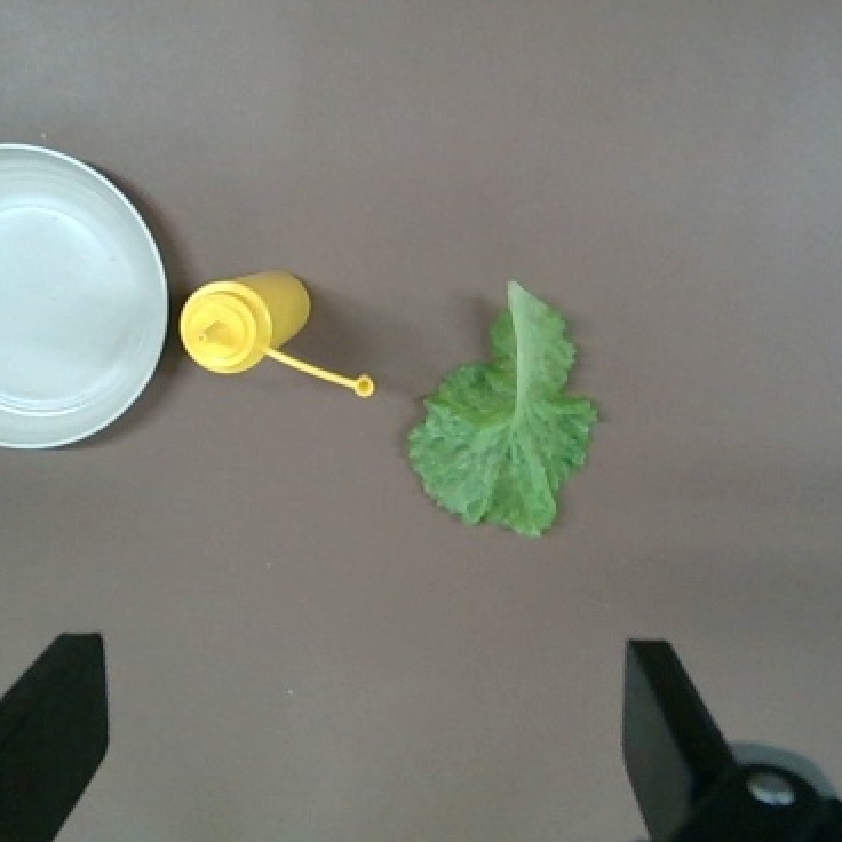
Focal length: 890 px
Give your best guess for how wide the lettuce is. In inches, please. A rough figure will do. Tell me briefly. 4 in wide.
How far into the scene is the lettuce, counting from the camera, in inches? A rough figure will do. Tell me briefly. Roughly 23 in from the viewpoint.
